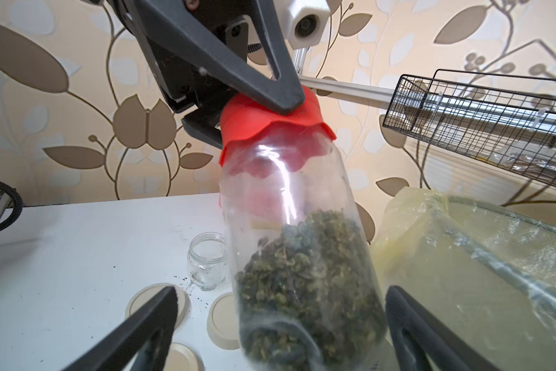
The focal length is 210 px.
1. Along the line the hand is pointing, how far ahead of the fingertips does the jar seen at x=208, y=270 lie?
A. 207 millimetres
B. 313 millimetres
A. 207 millimetres
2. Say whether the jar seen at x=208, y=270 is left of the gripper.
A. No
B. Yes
B. Yes
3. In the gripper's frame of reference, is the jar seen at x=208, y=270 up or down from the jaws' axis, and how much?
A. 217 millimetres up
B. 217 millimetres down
B. 217 millimetres down
